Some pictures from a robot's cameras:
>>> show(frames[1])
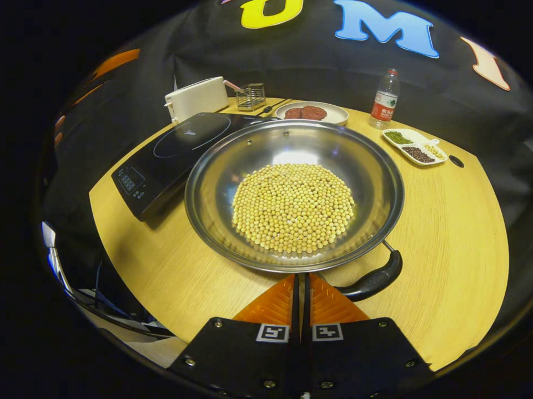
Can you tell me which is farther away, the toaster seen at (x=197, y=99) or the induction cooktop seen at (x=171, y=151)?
the toaster

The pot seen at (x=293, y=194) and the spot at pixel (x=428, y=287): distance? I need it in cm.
around 23.9 cm

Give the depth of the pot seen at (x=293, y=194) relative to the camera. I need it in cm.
around 23.9 cm

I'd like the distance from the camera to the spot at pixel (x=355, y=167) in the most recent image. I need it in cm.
around 22.1 cm

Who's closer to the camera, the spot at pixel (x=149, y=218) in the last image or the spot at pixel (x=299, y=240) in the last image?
the spot at pixel (x=299, y=240) in the last image

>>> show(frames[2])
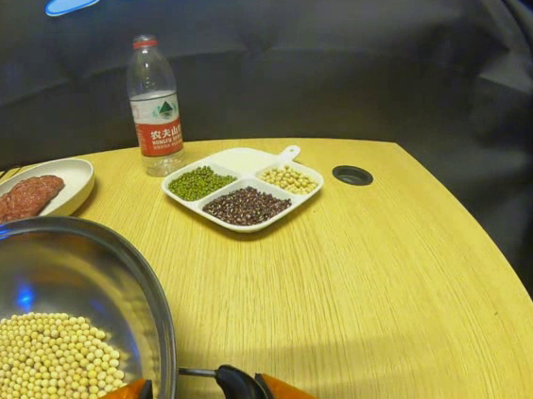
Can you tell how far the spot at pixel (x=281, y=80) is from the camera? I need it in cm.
around 46.3 cm

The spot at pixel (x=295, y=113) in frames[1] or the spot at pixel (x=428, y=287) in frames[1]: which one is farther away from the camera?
the spot at pixel (x=295, y=113) in frames[1]

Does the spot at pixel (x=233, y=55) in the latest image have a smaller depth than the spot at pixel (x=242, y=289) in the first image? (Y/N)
N

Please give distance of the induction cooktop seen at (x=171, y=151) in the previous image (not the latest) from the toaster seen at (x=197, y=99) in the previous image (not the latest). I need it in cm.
around 31.1 cm

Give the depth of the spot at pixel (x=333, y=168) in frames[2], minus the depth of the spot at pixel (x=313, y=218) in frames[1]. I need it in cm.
20.5 cm

